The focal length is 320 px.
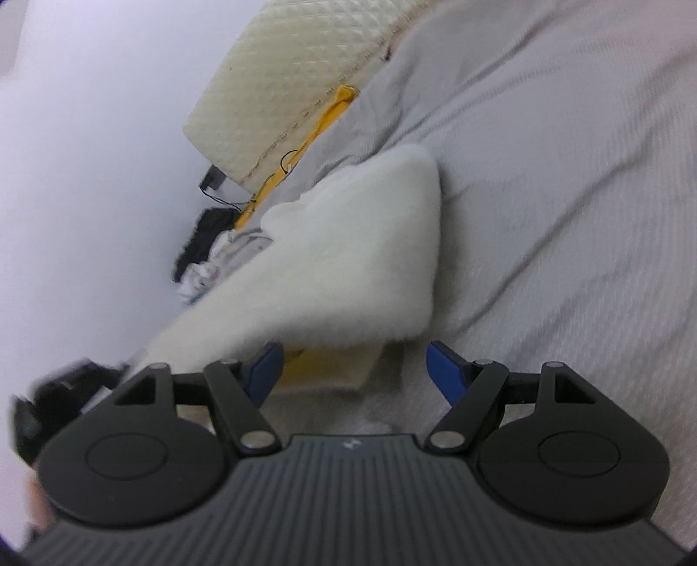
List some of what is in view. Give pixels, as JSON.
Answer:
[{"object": "plain pale wall", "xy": [87, 130]}, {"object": "garment", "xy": [348, 261]}]

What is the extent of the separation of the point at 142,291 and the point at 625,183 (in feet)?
5.047

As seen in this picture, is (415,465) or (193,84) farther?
(193,84)

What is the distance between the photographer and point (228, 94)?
92.6 cm

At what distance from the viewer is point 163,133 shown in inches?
44.77

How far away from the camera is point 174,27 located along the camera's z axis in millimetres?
815

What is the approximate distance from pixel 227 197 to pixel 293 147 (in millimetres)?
404

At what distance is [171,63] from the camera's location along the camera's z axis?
3.030ft

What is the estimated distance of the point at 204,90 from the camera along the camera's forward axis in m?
0.920

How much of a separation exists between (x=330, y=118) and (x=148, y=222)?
1.010 metres

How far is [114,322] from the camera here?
107.7 cm

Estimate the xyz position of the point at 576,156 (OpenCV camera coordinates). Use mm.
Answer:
(176, -93, 202)

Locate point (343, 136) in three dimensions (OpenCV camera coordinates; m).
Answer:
(-0.027, -0.309, 0.680)

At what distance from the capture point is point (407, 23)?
0.698 meters

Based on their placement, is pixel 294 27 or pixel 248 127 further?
pixel 248 127

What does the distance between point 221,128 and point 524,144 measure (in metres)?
1.071

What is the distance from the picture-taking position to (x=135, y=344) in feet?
3.657

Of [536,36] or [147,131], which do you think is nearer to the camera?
[536,36]
